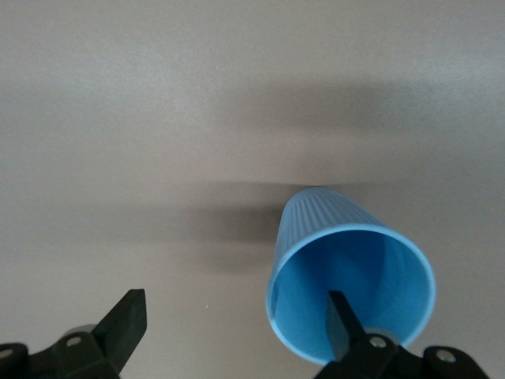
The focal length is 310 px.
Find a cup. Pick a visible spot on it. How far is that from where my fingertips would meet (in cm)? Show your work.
Where the fingertips would meet: pixel (235, 308), depth ~ 16.4 cm
Cup: pixel (332, 246), depth ~ 24.6 cm
Forward = object depth - fingertip depth = 24.6 - 16.4 = 8.2 cm
Right of the fingertips ~ 7.3 cm
Down from the fingertips ~ -1.9 cm
Distance = sqrt(forward**2 + right**2 + down**2) = sqrt(8.2**2 + 7.3**2 + (-1.9)**2) = 11.1 cm
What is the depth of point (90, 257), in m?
0.263
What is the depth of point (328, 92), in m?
0.219
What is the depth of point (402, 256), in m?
0.176
